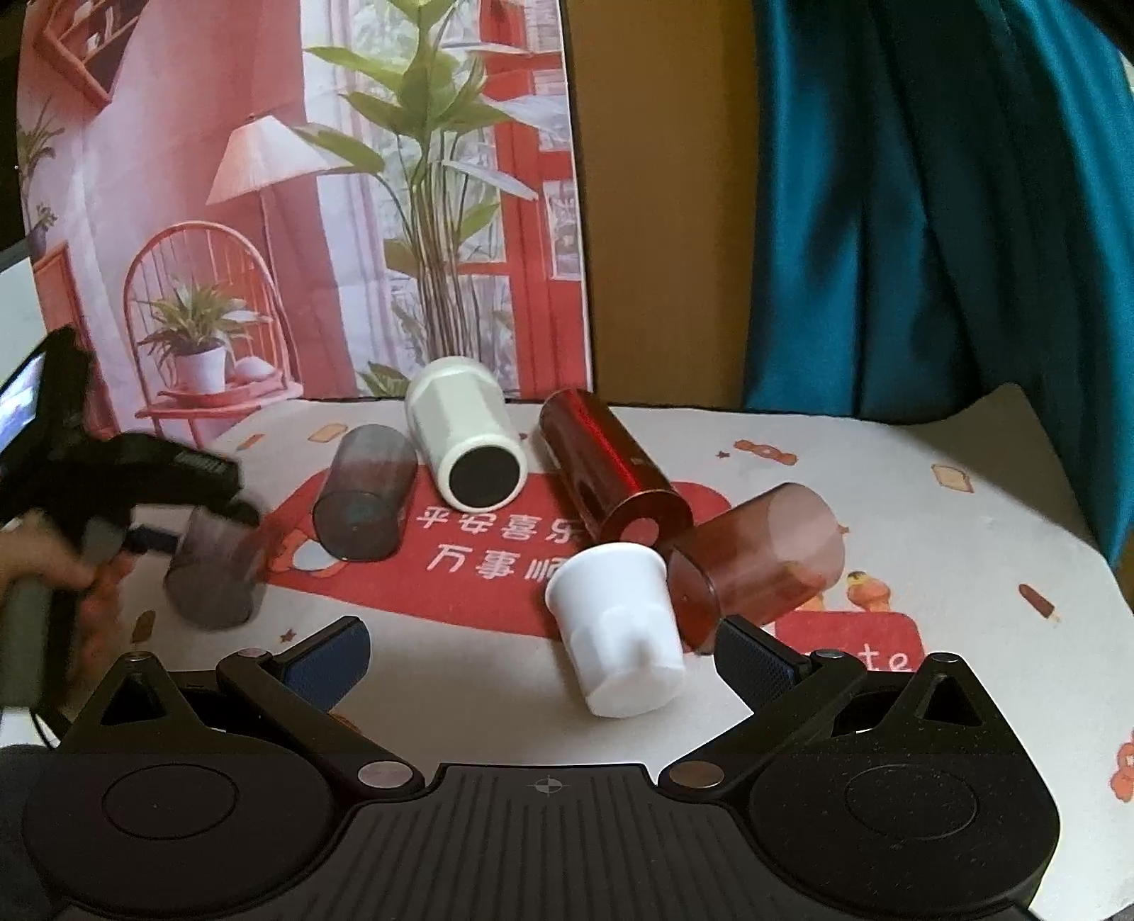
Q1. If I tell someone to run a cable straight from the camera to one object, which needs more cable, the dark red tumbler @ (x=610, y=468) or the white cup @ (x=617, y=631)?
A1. The dark red tumbler.

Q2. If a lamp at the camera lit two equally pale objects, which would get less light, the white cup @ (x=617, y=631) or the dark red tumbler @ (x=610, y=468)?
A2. The dark red tumbler.

